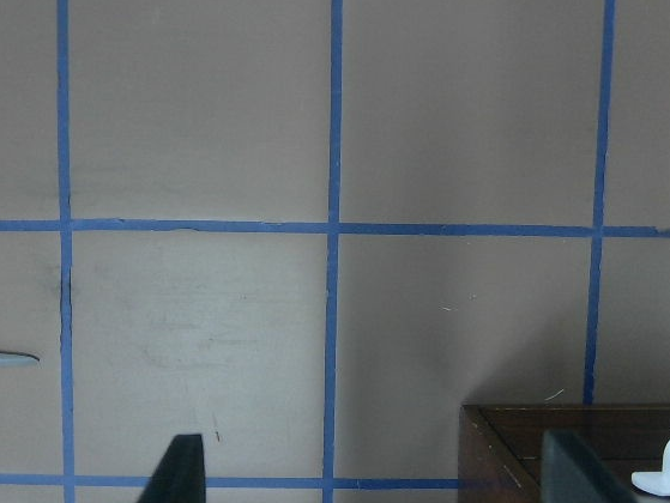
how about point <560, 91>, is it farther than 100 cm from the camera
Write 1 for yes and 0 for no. 0
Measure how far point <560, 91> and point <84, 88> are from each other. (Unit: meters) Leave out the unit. 0.424
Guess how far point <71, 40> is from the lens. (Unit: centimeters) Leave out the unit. 48.3
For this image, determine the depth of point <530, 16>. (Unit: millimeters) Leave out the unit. 491
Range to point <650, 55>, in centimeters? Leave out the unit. 49.7
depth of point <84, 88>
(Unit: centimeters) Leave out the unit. 48.7
